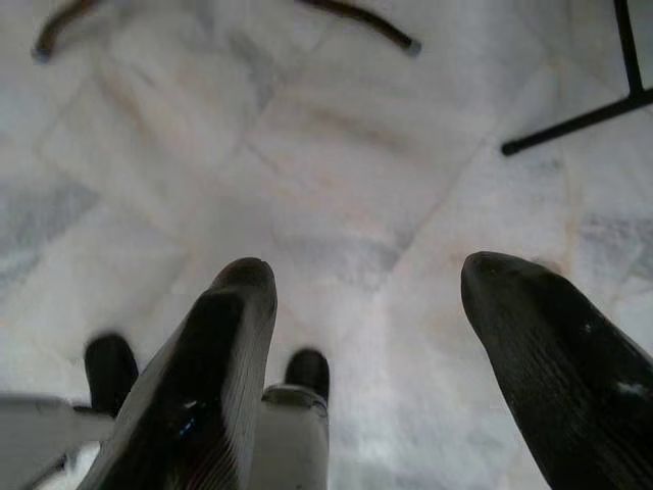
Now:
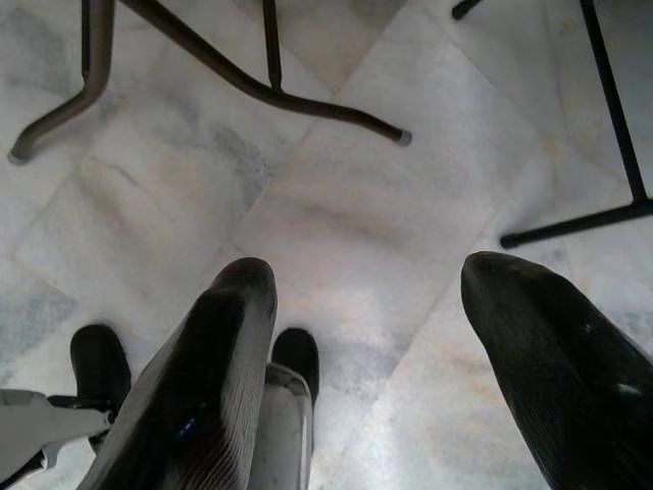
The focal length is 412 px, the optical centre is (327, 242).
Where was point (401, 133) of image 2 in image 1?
[411, 41]
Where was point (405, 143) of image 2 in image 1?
[414, 52]
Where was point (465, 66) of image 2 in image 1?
out of view
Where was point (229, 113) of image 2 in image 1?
[244, 20]
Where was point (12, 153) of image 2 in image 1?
[36, 47]
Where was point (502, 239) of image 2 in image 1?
[504, 147]
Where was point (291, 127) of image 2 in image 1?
[304, 34]
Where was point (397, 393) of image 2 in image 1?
[397, 286]
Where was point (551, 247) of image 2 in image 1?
[550, 157]
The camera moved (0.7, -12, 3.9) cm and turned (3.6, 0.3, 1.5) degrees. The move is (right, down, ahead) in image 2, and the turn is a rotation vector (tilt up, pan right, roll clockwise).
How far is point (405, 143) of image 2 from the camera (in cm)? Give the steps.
Match in image 1: (414, 52)
Lens distortion: small
Without the rotation = (414, 52) rotated by (-3.6, -0.3, -1.5) degrees = (405, 81)
Disparity in y = 81 − 143 = -62 px
Pixels from centre = 81 − 242 = -161 px
Depth = (focal length × move down − pixels from centre × move ahead) ÷ disparity = (412 × (-12) − (-161) × 3.9) ÷ (-62) = (-4944 − (-627.9)) ÷ (-62) = -4316.1 ÷ (-62) = 69.6 cm
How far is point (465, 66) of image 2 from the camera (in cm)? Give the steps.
Match in image 1: out of view, so can't triangulate
Depth by eye ≈ 72.3 cm
